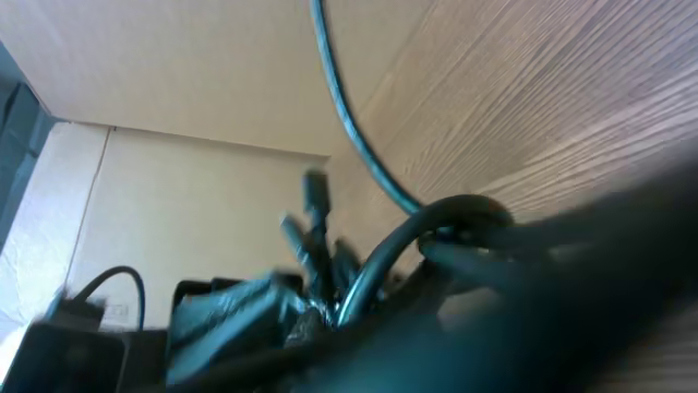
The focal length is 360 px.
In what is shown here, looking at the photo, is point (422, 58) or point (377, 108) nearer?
point (422, 58)

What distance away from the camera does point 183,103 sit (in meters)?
0.877

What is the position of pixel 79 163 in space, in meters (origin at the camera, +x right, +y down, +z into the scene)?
(-0.723, -0.085, 0.950)

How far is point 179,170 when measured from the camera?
1.041m

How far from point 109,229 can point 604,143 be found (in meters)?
1.056

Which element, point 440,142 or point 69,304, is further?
point 440,142

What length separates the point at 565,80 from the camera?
0.371 m

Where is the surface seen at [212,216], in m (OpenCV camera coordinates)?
(-0.392, 0.065, 1.036)

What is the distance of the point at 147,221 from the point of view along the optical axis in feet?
3.167

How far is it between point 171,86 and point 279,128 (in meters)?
0.288

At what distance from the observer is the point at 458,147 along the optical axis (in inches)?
20.90

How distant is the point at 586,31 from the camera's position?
353mm

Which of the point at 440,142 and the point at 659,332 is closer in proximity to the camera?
the point at 659,332

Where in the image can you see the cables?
(458, 213)

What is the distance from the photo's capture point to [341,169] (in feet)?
3.371

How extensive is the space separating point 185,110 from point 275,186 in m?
0.349

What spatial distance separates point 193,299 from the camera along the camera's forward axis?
7.05 inches

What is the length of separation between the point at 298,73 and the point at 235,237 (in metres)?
0.516
